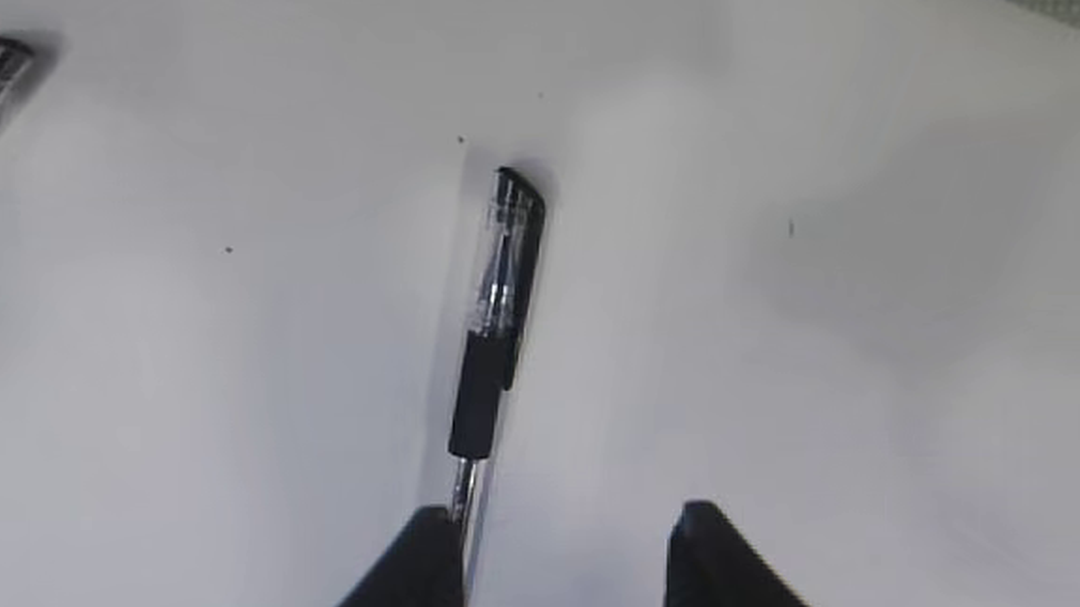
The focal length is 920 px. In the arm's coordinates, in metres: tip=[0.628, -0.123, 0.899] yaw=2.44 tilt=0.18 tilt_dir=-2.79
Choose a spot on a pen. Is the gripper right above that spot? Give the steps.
Pen: pixel (513, 232)
Going straight down, the gripper lands at: (515, 335)
Gap right in the picture ~ 0.000 m
Gap up in the picture ~ 0.023 m
Picture right, in the arm's axes = (cos(yaw), sin(yaw)) = (cos(2.44), sin(2.44)) = (-0.764, 0.645)
Picture up, in the arm's axes = (-sin(yaw), cos(yaw)) = (-0.645, -0.764)
Move = gap right * picture right + gap up * picture up = 0.000 * (-0.764, 0.645) + 0.023 * (-0.645, -0.764) = (-0.015, -0.018) m
Goal = tip + move = (0.628, -0.123) + (-0.015, -0.018) = (0.613, -0.141) m
Length of the move = sqrt((-0.015)**2 + (-0.018)**2) = 0.023 m
Lined up (within 0.02 m)? 0.023 >= 0.02, so no
